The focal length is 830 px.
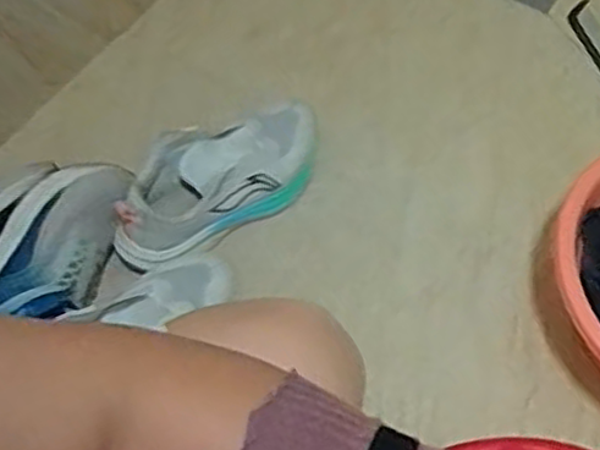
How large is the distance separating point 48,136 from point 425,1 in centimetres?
56.6

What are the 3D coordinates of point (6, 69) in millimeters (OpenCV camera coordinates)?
(-359, -191, 1017)

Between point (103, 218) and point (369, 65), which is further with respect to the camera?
point (369, 65)

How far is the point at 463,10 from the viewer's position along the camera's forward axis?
3.879 feet

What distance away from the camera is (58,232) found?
0.868 meters

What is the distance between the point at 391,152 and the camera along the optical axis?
1034mm

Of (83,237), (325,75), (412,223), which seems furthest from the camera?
(325,75)

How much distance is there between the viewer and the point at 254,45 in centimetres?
112.5

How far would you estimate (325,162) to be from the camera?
102.9 cm

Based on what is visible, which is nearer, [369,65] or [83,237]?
[83,237]

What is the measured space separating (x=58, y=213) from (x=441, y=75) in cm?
53.5

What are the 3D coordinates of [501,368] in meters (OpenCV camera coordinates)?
(0.219, 0.156, 0.902)

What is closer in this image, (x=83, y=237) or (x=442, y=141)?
(x=83, y=237)

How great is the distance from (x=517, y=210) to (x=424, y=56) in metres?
0.277

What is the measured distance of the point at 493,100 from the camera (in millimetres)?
1063

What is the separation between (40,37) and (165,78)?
16.3 centimetres

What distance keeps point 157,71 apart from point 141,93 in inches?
1.56

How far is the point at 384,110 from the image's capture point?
107.8 centimetres

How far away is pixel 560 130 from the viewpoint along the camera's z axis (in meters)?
1.009

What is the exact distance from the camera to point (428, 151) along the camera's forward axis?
1033 millimetres

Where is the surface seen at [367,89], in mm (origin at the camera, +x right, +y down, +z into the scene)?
(89, -179, 1100)

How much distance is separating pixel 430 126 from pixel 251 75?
0.814ft

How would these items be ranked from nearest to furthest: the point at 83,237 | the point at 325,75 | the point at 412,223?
the point at 83,237, the point at 412,223, the point at 325,75
